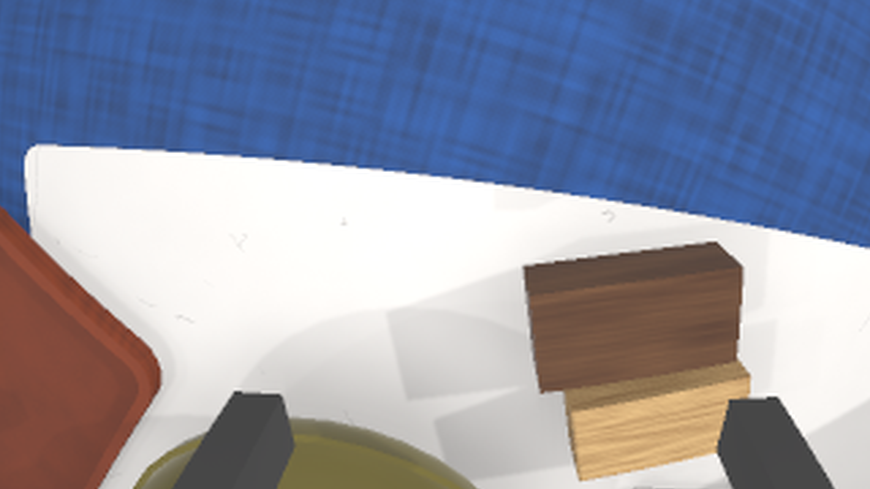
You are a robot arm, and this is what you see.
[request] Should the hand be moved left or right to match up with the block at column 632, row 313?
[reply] right
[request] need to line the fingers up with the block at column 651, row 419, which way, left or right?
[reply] right
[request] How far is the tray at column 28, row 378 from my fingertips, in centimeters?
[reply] roughly 24.5 cm
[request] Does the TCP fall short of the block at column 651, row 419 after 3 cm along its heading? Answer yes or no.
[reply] yes
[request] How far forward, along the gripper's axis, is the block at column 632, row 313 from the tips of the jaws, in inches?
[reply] roughly 2.4 in
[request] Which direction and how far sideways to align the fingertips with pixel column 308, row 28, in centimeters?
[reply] left: 6.4 cm
